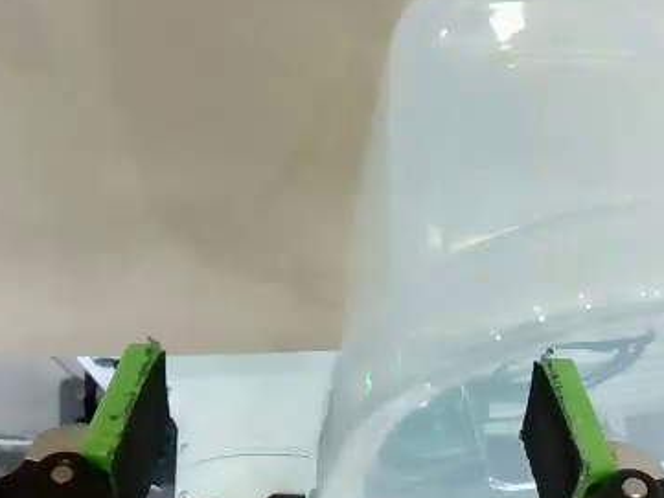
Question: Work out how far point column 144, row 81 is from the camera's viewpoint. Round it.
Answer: 16 cm.

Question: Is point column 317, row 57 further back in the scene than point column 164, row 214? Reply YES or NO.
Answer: NO.

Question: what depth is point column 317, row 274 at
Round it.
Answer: 23 cm.

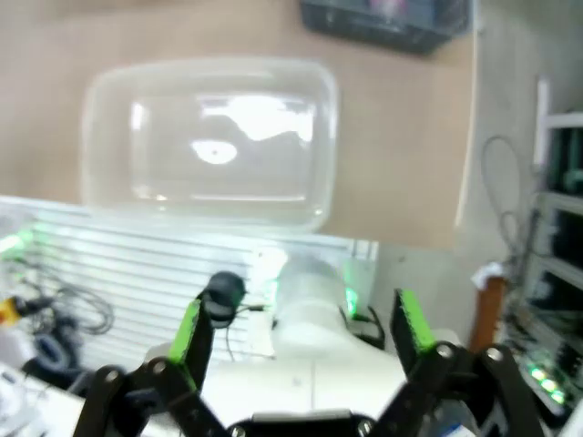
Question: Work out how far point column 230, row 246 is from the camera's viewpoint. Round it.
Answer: 65 cm.

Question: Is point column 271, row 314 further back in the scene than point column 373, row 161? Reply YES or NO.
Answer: YES.

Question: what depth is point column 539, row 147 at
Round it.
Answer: 123 cm.

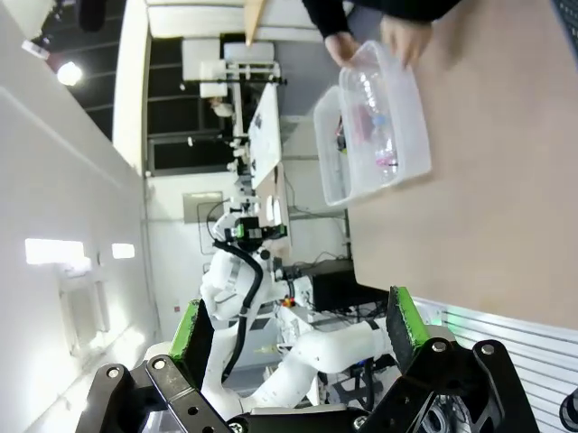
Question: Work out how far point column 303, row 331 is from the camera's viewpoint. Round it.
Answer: 188 cm.

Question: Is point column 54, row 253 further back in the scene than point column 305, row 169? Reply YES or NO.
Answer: NO.

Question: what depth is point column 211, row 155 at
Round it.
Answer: 482 cm.

